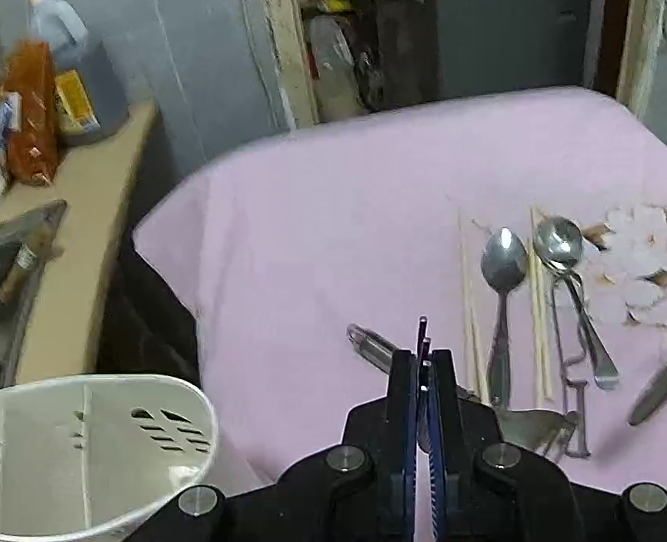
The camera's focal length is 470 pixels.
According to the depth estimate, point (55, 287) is 17.0 inches from the camera.
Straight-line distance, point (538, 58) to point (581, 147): 35.4 inches.
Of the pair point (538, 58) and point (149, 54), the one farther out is point (538, 58).
